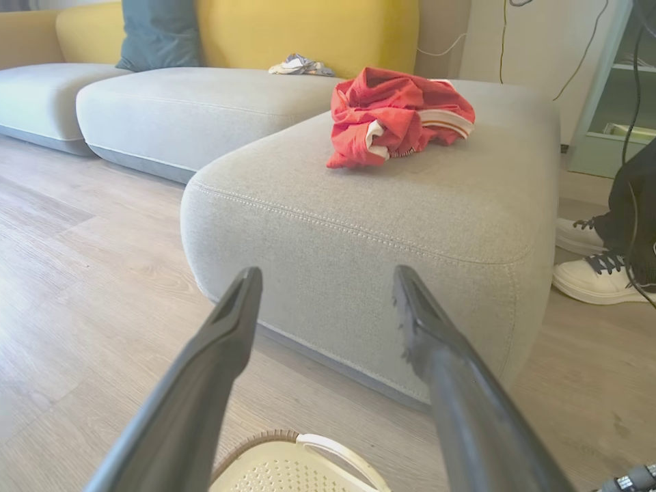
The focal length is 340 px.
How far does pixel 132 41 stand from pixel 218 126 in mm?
1001

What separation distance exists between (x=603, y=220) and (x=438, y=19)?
990mm

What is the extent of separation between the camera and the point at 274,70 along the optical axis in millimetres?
1201

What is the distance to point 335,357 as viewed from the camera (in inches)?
20.36

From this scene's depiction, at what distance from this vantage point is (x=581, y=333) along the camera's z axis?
69.9 centimetres

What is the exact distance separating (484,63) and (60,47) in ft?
8.373

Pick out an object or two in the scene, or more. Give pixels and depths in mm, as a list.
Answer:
- seat (381, 219): 409 mm
- clothing (394, 116): 443 mm

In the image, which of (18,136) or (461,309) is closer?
(461,309)

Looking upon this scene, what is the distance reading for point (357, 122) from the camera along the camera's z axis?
0.460m

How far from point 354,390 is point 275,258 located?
0.291 metres

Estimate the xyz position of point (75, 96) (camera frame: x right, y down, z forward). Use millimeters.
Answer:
(-1072, -637, 1398)

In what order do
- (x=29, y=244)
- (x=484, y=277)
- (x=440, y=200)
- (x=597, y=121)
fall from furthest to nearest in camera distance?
(x=597, y=121) > (x=29, y=244) > (x=440, y=200) > (x=484, y=277)

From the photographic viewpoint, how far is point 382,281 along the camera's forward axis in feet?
1.317

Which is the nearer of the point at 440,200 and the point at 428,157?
the point at 440,200

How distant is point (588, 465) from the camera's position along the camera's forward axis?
0.489 meters

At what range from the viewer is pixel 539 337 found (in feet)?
2.287

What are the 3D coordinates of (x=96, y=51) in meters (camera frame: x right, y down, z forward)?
(-1.347, -1.132, 1.902)

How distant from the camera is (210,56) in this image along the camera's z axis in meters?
1.538
